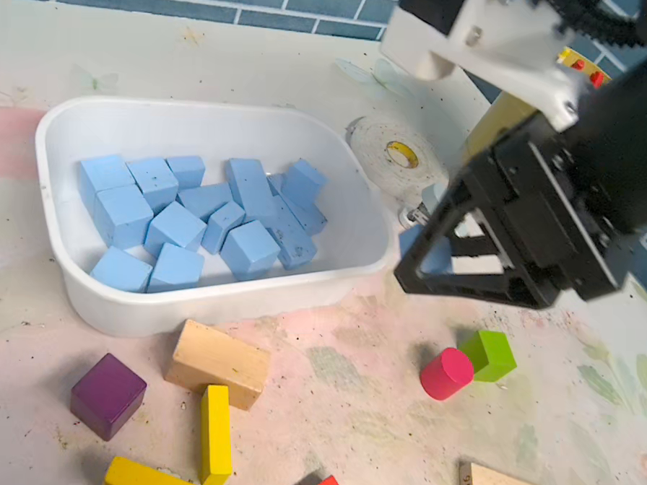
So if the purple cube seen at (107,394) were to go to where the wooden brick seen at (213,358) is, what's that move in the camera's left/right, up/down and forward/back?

right: 52 millimeters, up: 12 millimeters and forward: 36 millimeters

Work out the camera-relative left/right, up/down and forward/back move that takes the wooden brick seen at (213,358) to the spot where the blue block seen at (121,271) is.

left: 61 millimeters, up: 51 millimeters and forward: 9 millimeters

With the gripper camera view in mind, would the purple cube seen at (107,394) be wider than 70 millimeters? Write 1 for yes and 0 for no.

0

